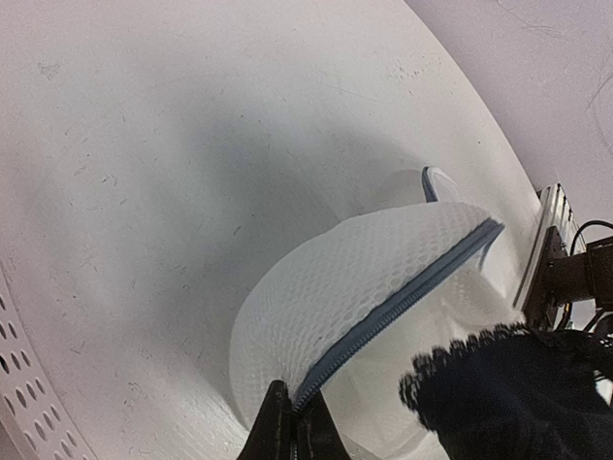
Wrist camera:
Which is nearer to the camera, would you say: point x=133, y=55 or point x=342, y=332? Point x=342, y=332.
Which is nearer to the camera, would you say: point x=338, y=146 or point x=218, y=151? Point x=218, y=151.
Find the distance between point x=112, y=133 and the camera. 178 millimetres.
Tell me how far into the scene point x=128, y=337 sits, measured from the camera. 157 millimetres.
how far away is point x=145, y=306 from the camera in this shot 166 millimetres.
How far are point x=218, y=151 and point x=342, y=332 from each other? 165 millimetres.
